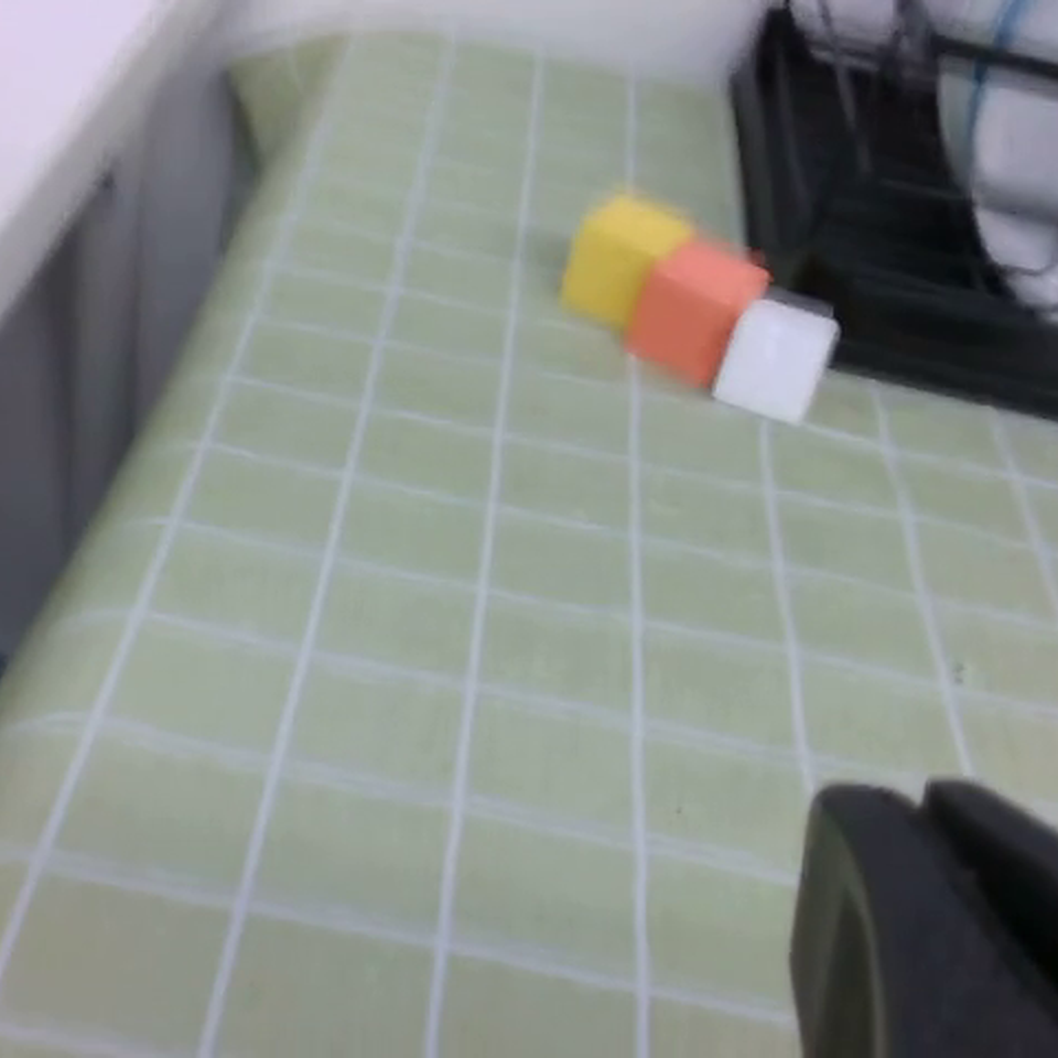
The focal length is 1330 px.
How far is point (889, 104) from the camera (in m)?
0.68
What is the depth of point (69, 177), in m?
0.54
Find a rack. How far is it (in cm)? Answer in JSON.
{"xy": [862, 221], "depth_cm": 57.4}
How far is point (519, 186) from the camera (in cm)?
60.7
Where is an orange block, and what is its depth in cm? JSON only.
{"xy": [695, 296], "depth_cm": 49.2}
